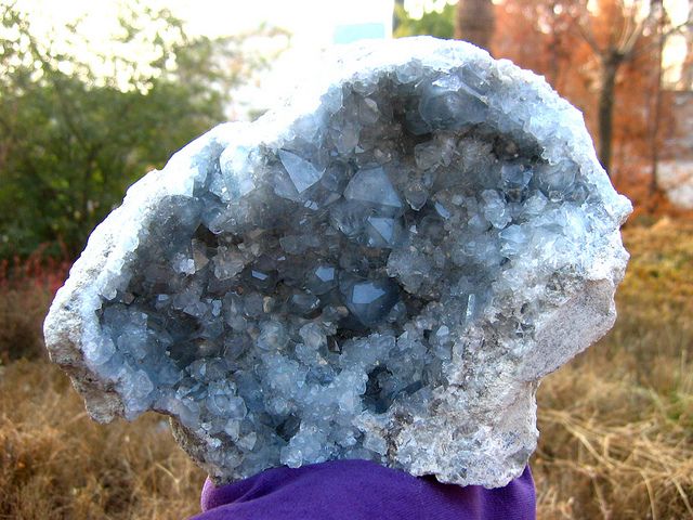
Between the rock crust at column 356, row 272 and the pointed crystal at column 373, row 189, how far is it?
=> 4.6 cm
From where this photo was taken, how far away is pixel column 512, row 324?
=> 44.4 cm
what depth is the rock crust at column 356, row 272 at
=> 47.1 cm
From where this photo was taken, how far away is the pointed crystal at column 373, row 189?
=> 44.0 cm
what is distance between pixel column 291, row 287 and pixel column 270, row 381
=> 4.2 cm
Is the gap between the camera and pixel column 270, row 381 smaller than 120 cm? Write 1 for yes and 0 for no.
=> 1
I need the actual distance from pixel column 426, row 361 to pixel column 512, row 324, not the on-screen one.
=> 4.3 cm
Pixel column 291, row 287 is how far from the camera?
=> 47.2 cm
